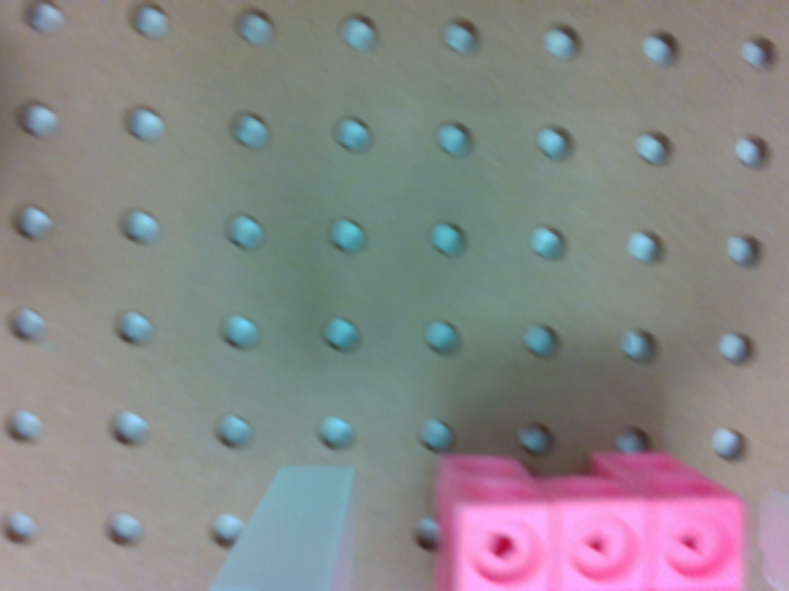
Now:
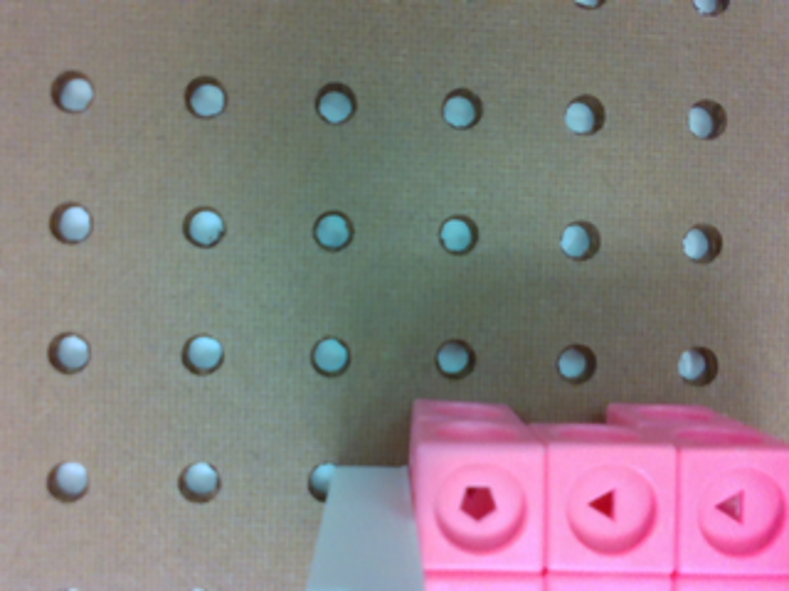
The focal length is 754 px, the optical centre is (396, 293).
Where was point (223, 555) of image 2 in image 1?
out of view
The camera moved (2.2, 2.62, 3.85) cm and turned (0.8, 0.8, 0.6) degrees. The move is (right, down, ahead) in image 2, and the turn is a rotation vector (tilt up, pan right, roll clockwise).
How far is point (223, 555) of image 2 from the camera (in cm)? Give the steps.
Same point in image 1: out of view, so can't triangulate
Depth by eye ≈ 15.1 cm
